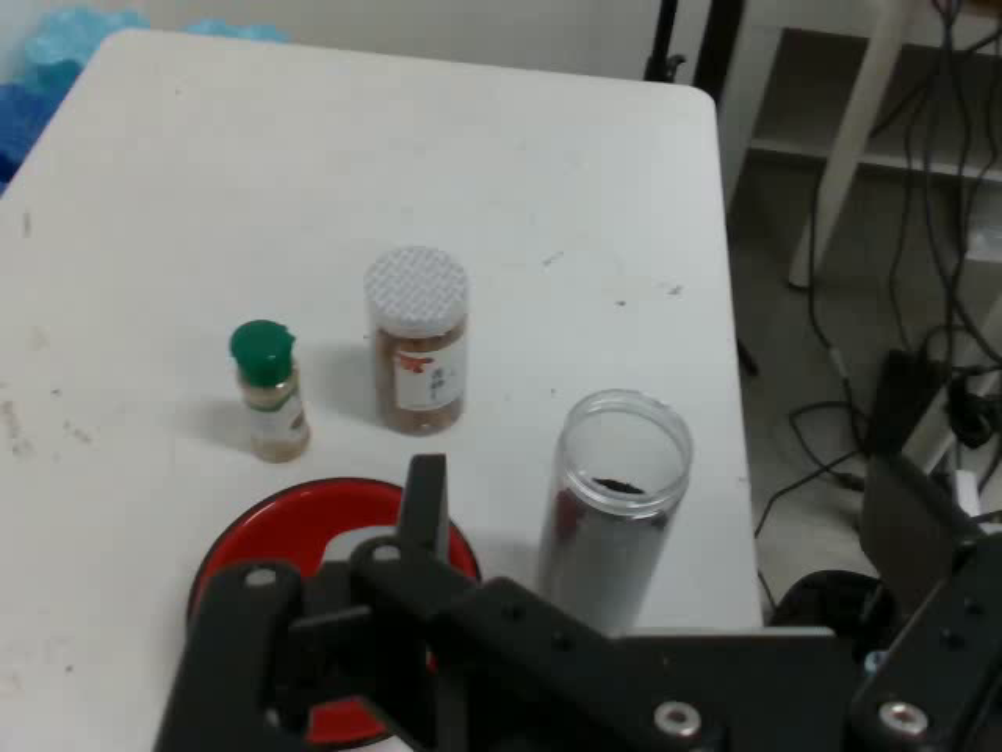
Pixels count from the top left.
Q: How wide is the jar located at (415, 285), so I know how far to open the claw, in m? Round it. Just the number.
A: 0.06
Q: What's the z-distance of the red bowl from the camera, in m? Round it. Just the number.
A: 0.55
Q: How far away does the jar located at (415, 285) sit from the point where this was shot, in m? Round it. Just the number.
A: 0.57
